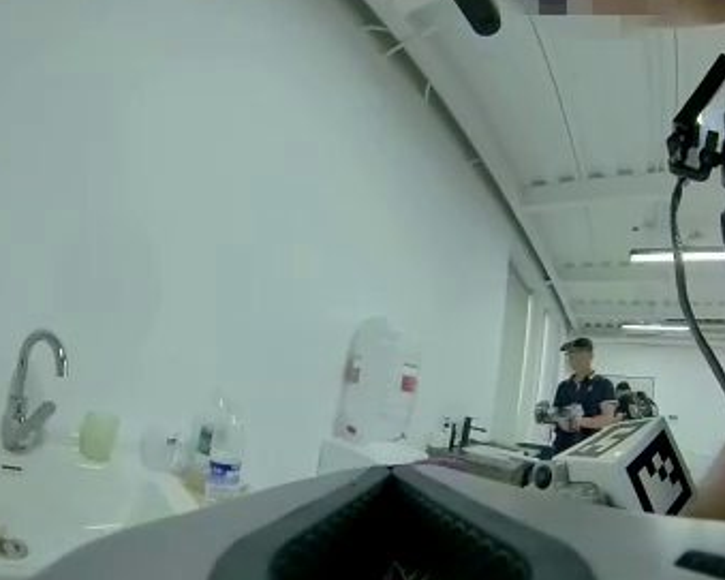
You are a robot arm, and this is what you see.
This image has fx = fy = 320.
Query: How far is the surface at (268, 95) from me, looking through this camera (metres)? Tell me briefly.
Result: Close to 1.013m.
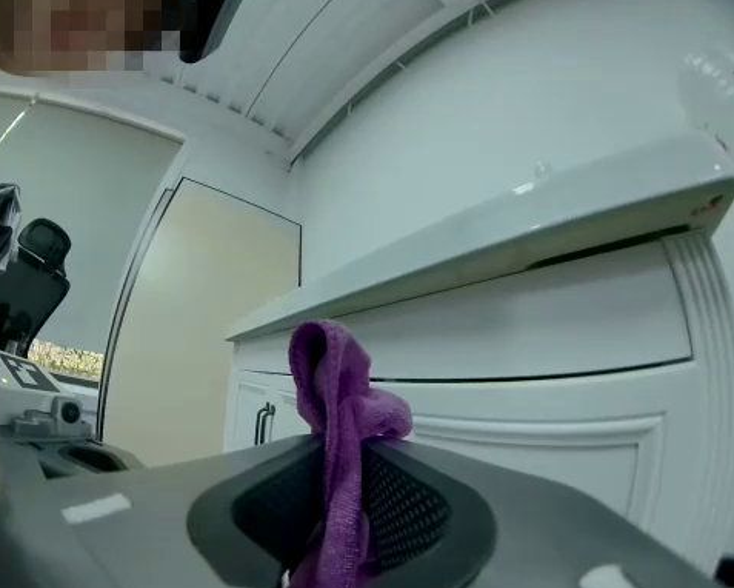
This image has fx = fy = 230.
Query: How far is the surface at (303, 193) from me, looking through this camera (metres)? Tell me briefly.
Result: Close to 1.858m.
